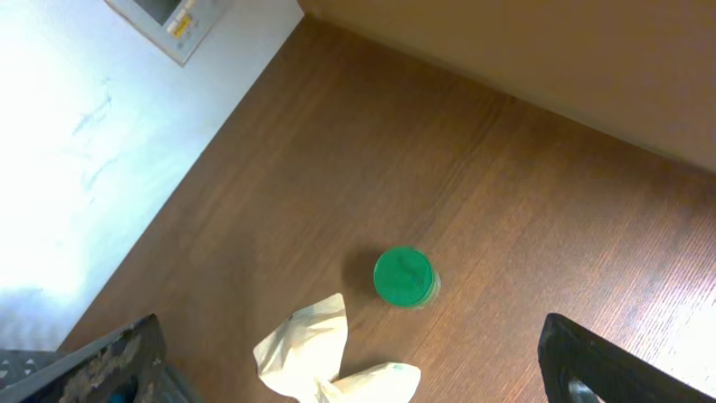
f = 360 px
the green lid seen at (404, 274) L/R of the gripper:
Right.
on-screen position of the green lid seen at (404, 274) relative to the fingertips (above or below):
Above.
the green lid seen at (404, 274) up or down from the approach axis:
Down.
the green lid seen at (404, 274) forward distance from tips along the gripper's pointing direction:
25.8cm.
